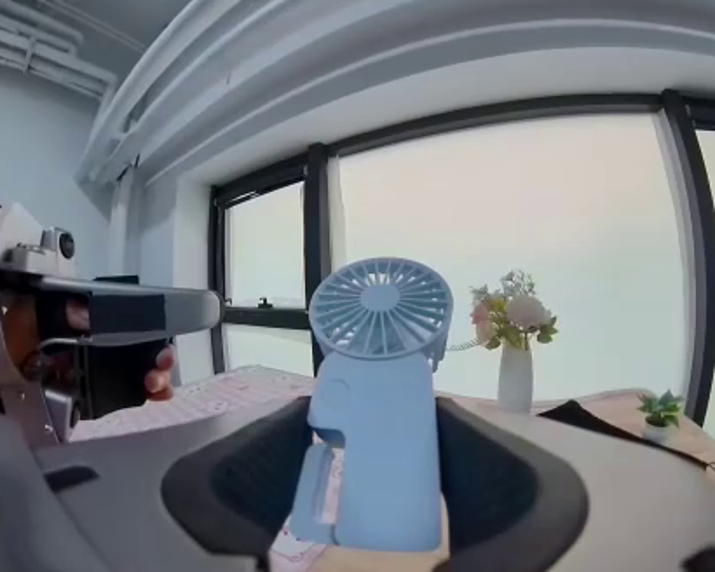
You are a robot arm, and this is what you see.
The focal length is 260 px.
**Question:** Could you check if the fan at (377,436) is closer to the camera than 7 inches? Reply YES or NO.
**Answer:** YES

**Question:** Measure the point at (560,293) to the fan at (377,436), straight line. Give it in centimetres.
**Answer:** roughly 110.1 centimetres

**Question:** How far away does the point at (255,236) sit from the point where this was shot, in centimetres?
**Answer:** roughly 160.1 centimetres

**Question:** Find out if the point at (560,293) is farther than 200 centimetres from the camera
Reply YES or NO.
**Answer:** NO

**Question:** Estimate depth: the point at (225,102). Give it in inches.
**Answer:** roughly 45.4 inches

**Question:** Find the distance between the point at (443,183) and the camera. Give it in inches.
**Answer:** roughly 42.1 inches

